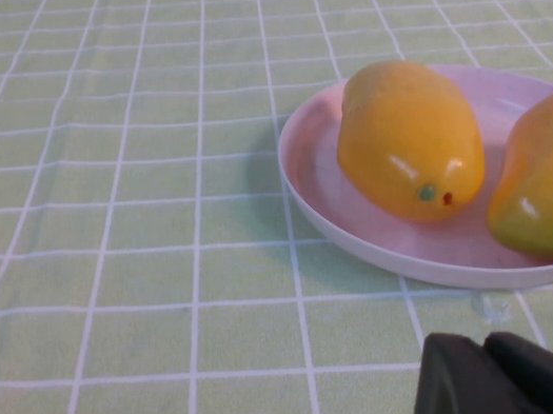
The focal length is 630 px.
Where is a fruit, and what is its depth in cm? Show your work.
Location: (411, 138)
Edges: (339, 134), (482, 149)
Size in pixels = sqrt((482 - 339)^2 + (149 - 134)^2) = 144 px
Real size: about 6.7 cm
Distance from the camera = focal length * real size / size in pixels = 630 * 6.7 / 144 = 29.3 cm
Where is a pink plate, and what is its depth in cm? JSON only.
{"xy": [316, 184], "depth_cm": 35.5}
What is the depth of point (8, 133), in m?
0.42
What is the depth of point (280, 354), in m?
0.27
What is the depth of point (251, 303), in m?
0.30
